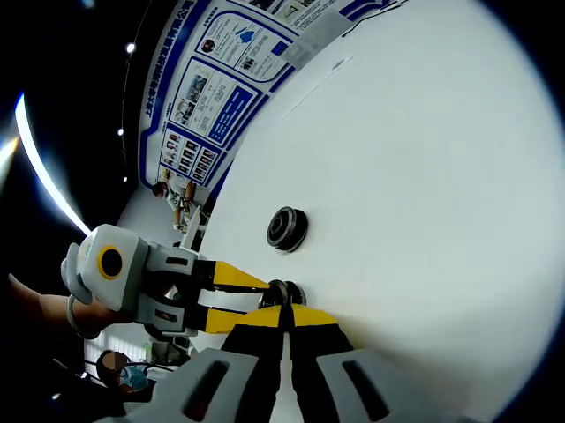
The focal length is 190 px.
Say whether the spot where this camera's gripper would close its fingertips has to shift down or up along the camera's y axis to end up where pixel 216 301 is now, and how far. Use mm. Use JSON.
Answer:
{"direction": "down", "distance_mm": 85}

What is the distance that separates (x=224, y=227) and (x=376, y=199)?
1.266ft

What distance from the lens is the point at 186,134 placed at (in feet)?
7.932

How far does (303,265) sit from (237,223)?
0.237m

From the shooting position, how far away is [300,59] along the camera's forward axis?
72.2cm

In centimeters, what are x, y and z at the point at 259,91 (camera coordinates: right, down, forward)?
(-31.1, -151.8, 185.9)

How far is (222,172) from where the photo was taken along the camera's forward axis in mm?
3121

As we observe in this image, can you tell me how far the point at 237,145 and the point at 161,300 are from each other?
281.3 centimetres

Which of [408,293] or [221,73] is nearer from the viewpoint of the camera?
[408,293]

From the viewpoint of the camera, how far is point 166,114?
2.069 metres

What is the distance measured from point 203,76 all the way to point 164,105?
0.828 m

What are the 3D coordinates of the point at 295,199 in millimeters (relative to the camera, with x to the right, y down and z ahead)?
(11, -21, 215)

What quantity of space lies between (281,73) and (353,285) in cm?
227.1

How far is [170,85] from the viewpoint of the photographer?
5.452 feet

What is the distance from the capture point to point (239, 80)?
172.3cm

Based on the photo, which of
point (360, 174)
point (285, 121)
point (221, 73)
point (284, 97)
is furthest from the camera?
point (221, 73)

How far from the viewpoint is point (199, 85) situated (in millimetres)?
1737

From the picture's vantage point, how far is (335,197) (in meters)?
0.158

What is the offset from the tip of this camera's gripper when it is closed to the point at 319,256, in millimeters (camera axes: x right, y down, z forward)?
(22, -31, 19)

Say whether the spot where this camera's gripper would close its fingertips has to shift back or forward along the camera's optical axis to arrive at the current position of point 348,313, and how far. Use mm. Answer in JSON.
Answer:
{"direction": "back", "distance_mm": 26}

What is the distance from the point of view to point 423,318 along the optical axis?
6.2cm

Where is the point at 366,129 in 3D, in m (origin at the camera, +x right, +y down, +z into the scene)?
(0.080, -0.086, 0.158)

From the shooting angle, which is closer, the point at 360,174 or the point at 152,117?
the point at 360,174

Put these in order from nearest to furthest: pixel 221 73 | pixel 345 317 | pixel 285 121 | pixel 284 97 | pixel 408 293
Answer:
pixel 408 293, pixel 345 317, pixel 285 121, pixel 284 97, pixel 221 73

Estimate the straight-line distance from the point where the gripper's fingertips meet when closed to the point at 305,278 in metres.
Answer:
0.025

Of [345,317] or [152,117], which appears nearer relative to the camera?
[345,317]

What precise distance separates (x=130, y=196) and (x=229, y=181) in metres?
4.450
